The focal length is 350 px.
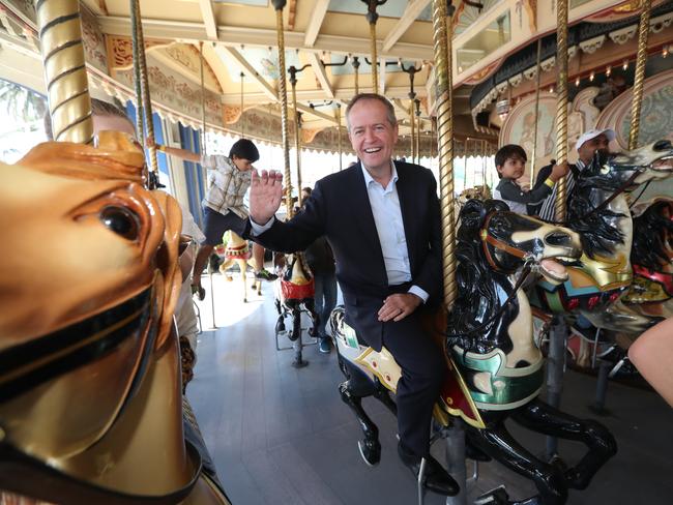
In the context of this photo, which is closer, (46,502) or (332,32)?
(46,502)

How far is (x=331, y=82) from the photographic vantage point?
601 cm

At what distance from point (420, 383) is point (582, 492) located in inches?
43.6

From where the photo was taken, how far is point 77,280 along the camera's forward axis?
0.90 feet

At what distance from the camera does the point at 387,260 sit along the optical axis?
4.69ft

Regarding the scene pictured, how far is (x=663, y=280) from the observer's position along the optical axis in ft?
6.03

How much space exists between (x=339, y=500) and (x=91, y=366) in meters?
1.65

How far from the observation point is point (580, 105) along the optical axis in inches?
165

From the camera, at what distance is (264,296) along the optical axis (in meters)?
5.62

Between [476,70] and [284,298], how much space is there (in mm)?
3396

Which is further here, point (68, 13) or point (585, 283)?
point (585, 283)

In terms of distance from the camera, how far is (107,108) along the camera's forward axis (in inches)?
35.4

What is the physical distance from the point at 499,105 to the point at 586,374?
353cm

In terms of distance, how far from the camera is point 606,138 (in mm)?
2311

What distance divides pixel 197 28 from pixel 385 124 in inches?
129

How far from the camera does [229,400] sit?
8.03ft

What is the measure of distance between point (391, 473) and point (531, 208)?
7.57 ft

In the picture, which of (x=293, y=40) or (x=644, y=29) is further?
(x=293, y=40)

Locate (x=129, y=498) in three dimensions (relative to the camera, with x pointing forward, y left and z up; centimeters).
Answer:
(36, 21, -25)

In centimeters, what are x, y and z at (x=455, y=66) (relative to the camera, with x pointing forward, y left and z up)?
(435, -147, 231)

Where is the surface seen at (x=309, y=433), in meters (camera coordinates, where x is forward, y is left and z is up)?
(2.07, 0.16, -1.07)

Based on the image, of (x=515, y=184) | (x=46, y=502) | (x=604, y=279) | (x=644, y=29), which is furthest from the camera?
(x=515, y=184)

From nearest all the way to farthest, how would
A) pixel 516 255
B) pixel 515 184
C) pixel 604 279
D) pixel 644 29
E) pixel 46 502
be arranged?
pixel 46 502 < pixel 516 255 < pixel 604 279 < pixel 644 29 < pixel 515 184
